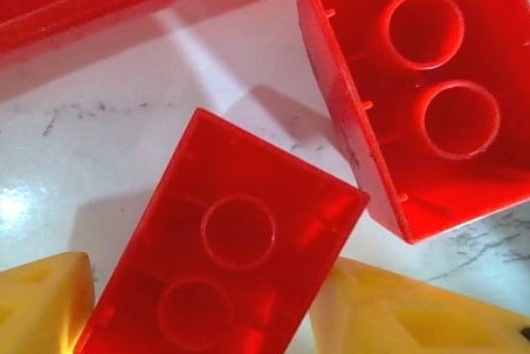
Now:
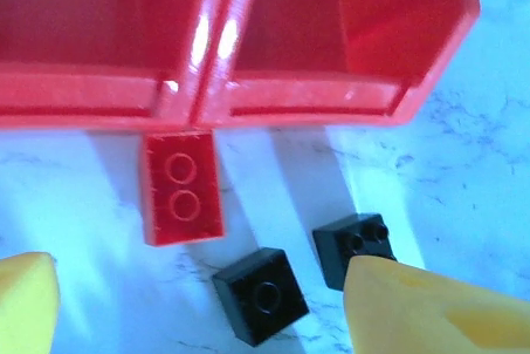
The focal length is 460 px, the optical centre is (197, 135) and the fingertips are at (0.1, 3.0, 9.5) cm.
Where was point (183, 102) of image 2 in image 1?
out of view
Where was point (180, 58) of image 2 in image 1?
out of view
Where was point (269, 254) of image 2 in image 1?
out of view
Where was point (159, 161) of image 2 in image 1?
[358, 28]
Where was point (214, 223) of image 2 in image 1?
out of view
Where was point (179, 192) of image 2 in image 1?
[437, 91]
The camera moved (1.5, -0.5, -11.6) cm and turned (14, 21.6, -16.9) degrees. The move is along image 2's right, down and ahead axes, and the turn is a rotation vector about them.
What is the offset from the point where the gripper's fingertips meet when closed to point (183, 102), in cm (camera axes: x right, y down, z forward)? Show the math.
Match in image 1: out of view, so can't triangulate
Estimated depth: about 18.4 cm
Right of the camera = (x - centre x) * depth / focal length = (183 - 197) * 18.4 / 460 = -0.6 cm
Down from the camera = (y - centre y) * depth / focal length = (102 - 135) * 18.4 / 460 = -1.3 cm
Offset = (right, down, depth) - fingertips = (-0.6, -1.3, 18.4) - (0.1, 3.0, 9.5) = (-0.7, -4.3, 8.9) cm
Would the fingertips close on that exact spot? no
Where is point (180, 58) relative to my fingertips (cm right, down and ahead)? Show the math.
Match in image 1: out of view, so can't triangulate
Estimated depth: about 17.1 cm
Right of the camera = (x - centre x) * depth / focal length = (180 - 197) * 17.1 / 460 = -0.6 cm
Down from the camera = (y - centre y) * depth / focal length = (58 - 135) * 17.1 / 460 = -2.9 cm
Offset = (right, down, depth) - fingertips = (-0.6, -2.9, 17.1) - (0.1, 3.0, 9.5) = (-0.7, -5.9, 7.6) cm
Would the fingertips close on that exact spot? no
